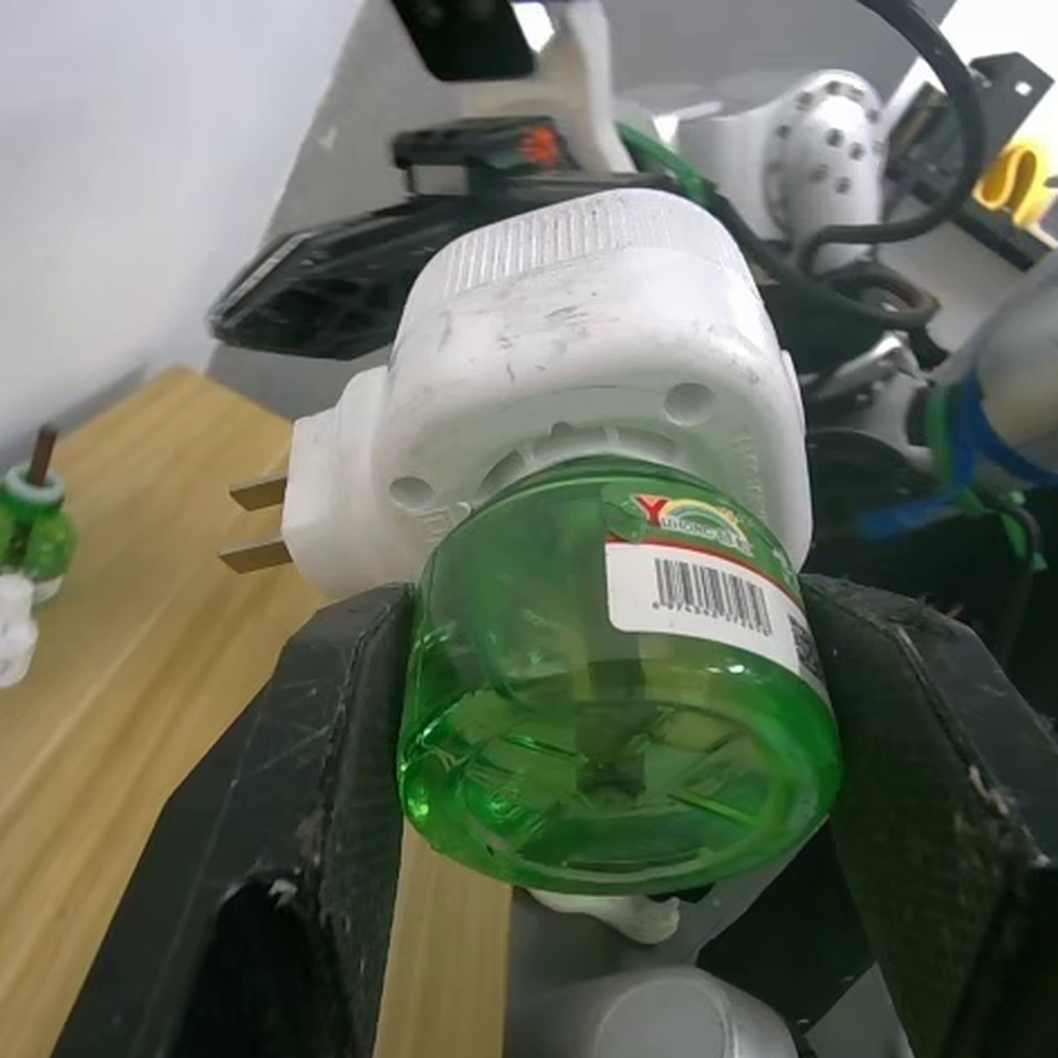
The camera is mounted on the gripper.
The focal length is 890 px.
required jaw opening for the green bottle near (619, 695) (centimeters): 3.9
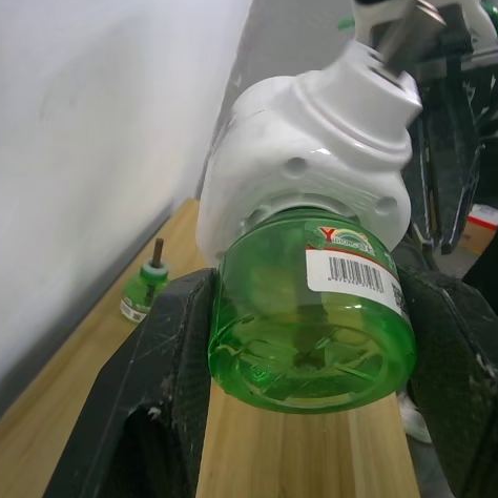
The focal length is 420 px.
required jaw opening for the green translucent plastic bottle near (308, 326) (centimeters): 3.8
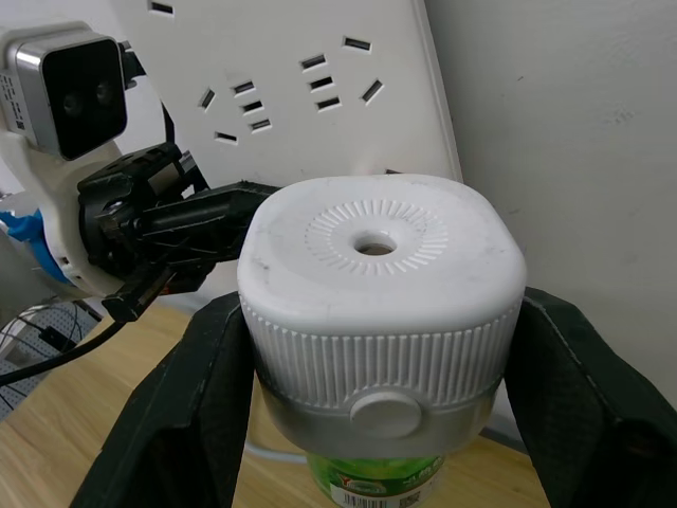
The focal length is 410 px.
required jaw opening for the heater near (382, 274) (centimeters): 4.9
